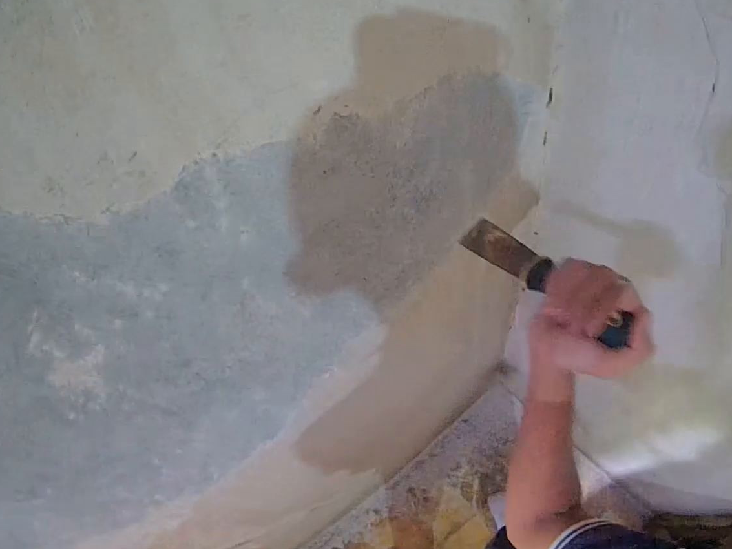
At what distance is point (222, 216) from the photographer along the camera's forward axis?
9.58 inches

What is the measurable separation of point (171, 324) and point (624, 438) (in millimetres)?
1132

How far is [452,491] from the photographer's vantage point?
1348mm

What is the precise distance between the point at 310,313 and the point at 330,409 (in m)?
0.248

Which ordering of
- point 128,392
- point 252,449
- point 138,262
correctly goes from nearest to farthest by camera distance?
point 138,262
point 128,392
point 252,449

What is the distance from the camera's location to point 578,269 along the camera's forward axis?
10.62 inches

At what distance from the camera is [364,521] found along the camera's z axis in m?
1.317

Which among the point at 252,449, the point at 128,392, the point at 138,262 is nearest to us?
the point at 138,262

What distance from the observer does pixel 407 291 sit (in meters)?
0.484

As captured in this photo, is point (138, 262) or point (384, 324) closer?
point (138, 262)

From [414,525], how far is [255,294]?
1403 millimetres

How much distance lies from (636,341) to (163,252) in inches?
12.81

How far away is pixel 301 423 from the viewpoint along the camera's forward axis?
20.76 inches

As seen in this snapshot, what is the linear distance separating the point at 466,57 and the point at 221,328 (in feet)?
0.994

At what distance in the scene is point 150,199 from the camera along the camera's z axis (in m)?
0.200

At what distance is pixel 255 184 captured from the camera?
0.806 ft

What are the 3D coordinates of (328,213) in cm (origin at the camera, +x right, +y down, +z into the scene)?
(-3.0, -4.7, 30.9)

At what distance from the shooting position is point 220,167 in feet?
0.725

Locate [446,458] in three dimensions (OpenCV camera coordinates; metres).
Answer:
(0.300, 0.711, 1.389)

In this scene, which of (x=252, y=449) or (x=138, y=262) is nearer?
(x=138, y=262)

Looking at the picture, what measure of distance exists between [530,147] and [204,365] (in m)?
0.460

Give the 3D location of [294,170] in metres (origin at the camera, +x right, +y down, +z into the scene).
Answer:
(-0.049, -0.070, 0.260)
